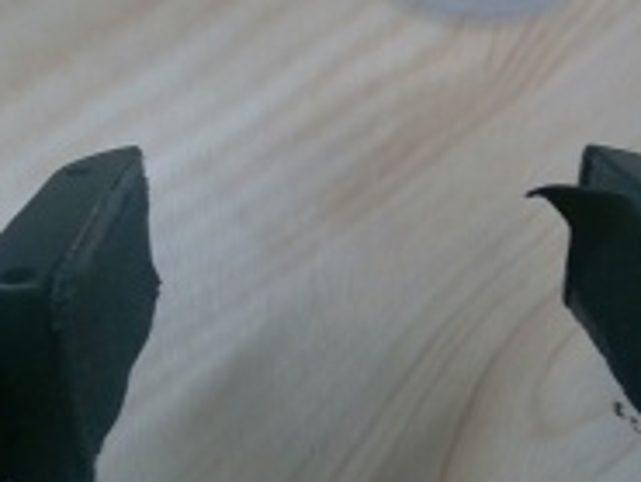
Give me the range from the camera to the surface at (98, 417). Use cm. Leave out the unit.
8.4
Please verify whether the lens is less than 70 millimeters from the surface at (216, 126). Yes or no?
No.
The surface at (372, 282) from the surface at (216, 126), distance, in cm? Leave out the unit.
4.4
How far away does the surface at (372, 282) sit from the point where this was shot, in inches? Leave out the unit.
5.3
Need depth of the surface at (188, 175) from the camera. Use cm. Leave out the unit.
14.2
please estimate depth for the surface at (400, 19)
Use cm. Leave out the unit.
15.8
